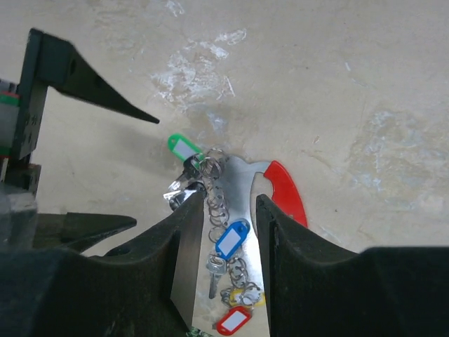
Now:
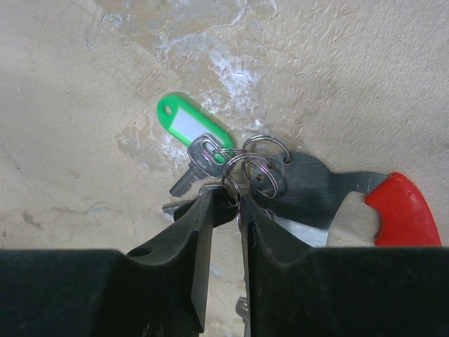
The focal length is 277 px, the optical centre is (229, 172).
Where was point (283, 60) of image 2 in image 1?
[236, 115]
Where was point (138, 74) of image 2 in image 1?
[169, 119]
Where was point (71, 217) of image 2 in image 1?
[101, 207]
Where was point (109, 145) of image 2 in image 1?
[143, 155]
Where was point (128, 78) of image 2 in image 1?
[163, 120]
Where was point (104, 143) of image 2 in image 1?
[141, 154]
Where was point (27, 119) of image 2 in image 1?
[94, 141]
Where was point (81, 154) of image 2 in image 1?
[123, 162]
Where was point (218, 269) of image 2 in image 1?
hidden
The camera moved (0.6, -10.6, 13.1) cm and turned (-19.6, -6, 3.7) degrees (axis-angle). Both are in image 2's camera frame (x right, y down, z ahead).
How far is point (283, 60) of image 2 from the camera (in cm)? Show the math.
Same point in image 1: (236, 115)
Lens distortion: small
With the camera's turn undone = (236, 115) rotated by (19.6, 6, -3.7) degrees = (261, 2)
Parallax in y = 2 − 60 = -58 px
Pixels from centre = 2 − 172 = -170 px
Depth = (focal length × move down − pixels from centre × move ahead) ÷ parallax = (277 × (-10.6) − (-170) × 13.1) ÷ (-58) = (-2936.2 − (-2227)) ÷ (-58) = -709.2 ÷ (-58) = 12.2 cm
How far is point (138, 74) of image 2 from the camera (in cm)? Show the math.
Same point in image 1: (169, 119)
Lens distortion: small
With the camera's turn undone = (169, 119) rotated by (19.6, 6, -3.7) degrees = (186, 15)
Parallax in y = 15 − 74 = -59 px
Pixels from centre = 15 − 172 = -157 px
Depth = (focal length × move down − pixels from centre × move ahead) ÷ parallax = (277 × (-10.6) − (-157) × 13.1) ÷ (-59) = (-2936.2 − (-2056.7)) ÷ (-59) = -879.5 ÷ (-59) = 14.9 cm
